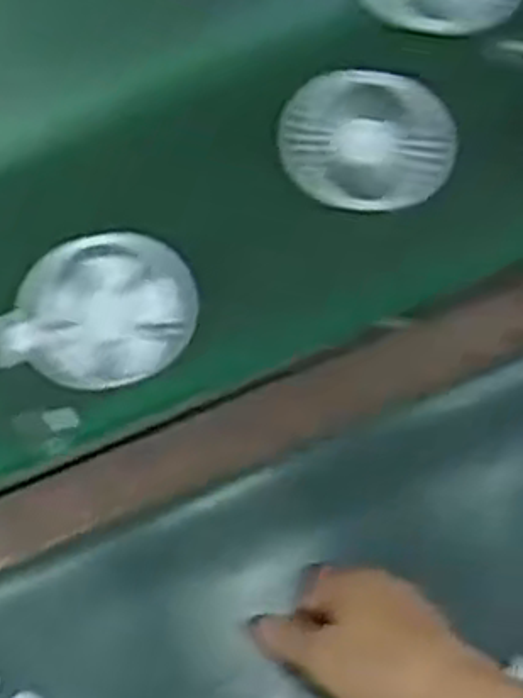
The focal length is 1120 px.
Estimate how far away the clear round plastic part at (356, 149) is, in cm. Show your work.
Edges: (277, 142), (458, 142)
Actual size ≈ 11.4 cm
Size in the image = 458 − 277 = 181 px
Depth = focal length × actual size ÷ size in the image = 1120 × 11.4 ÷ 181 = 70.5 cm
